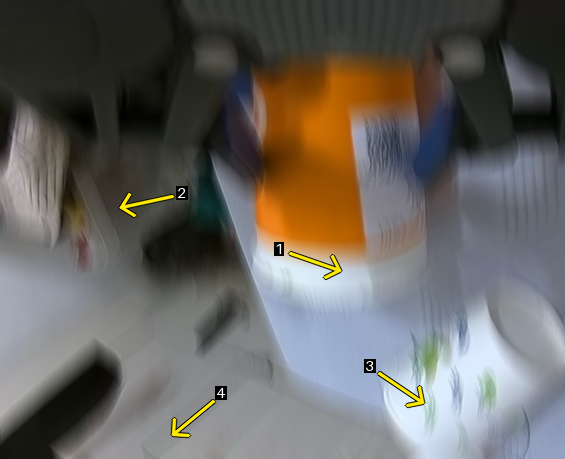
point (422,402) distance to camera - 16.6cm
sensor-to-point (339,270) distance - 14.6cm
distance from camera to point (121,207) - 86.9cm
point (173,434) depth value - 56.6cm
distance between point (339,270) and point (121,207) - 81.5cm
